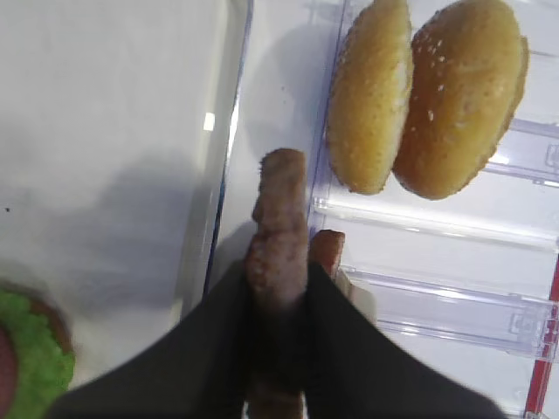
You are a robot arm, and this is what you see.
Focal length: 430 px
The image puts pixel (404, 340) at a depth of 10.9 in.
The distance from the camera to pixel (372, 361) is 2.7 in.
The distance between the lens and pixel (321, 199) is 10.6 in.
Pixel (155, 227) sits 10.4 in from the camera.
The camera is separated from pixel (472, 19) by 6.9 in.
